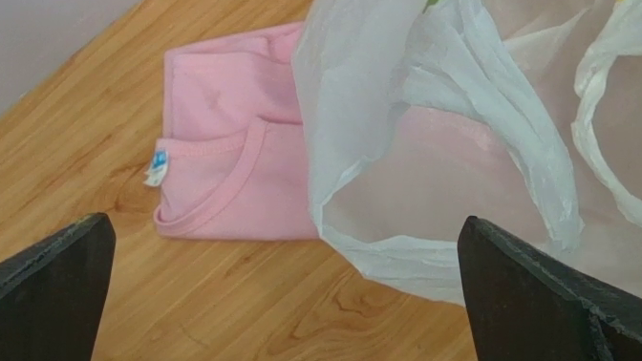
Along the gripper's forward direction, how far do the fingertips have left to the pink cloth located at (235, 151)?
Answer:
The pink cloth located at (235, 151) is 0.235 m ahead.
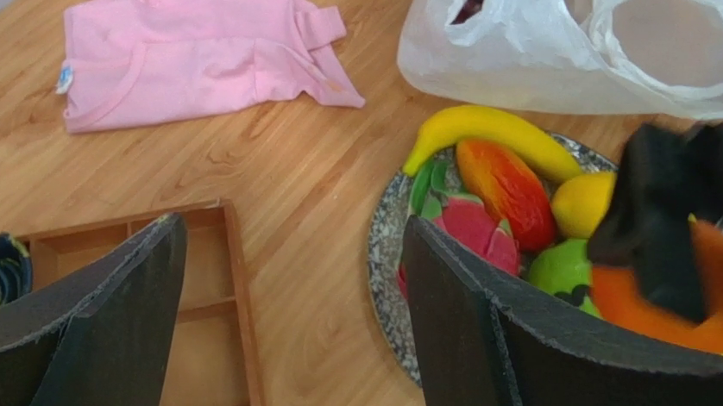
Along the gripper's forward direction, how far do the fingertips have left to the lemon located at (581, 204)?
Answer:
The lemon located at (581, 204) is 0.179 m ahead.
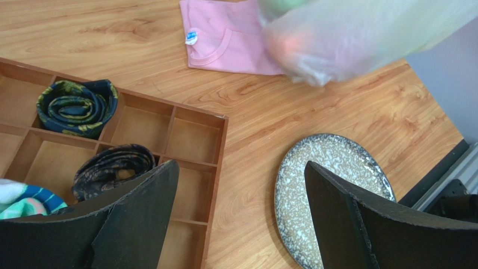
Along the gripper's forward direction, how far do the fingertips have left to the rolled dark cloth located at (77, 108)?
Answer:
The rolled dark cloth located at (77, 108) is 0.163 m ahead.
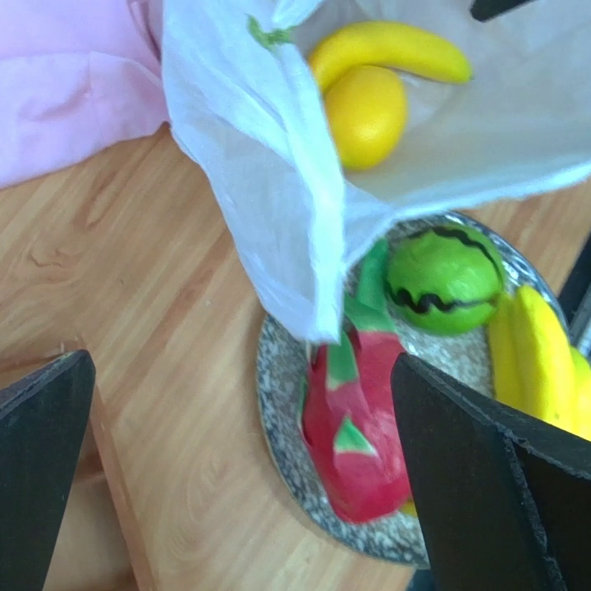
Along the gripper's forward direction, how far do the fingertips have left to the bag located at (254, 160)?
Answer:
The bag located at (254, 160) is 0.111 m ahead.
